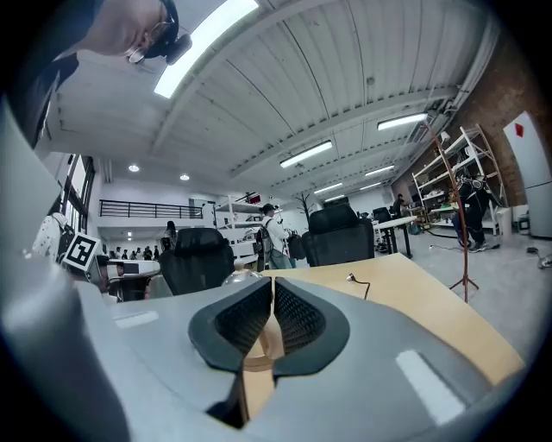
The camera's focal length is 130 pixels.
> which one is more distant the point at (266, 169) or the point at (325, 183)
the point at (325, 183)
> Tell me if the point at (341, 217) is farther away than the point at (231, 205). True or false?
false
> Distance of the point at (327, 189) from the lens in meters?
3.37 m
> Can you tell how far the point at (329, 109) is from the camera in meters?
1.28 m
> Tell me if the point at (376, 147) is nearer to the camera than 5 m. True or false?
true
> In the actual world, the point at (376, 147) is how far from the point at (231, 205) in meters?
3.13 m
